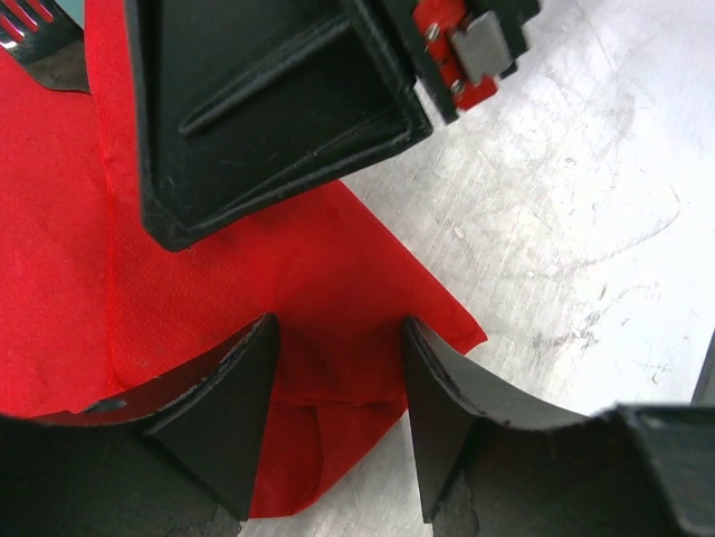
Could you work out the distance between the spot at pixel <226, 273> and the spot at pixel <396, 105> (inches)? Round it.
4 inches

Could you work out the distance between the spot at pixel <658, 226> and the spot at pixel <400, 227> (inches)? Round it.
5 inches

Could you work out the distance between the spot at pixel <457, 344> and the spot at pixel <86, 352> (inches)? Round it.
5 inches

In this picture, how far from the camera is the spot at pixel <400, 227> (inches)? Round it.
7 inches

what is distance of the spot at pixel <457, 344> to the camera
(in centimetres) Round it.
16 centimetres

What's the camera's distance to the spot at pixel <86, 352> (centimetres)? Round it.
14 centimetres

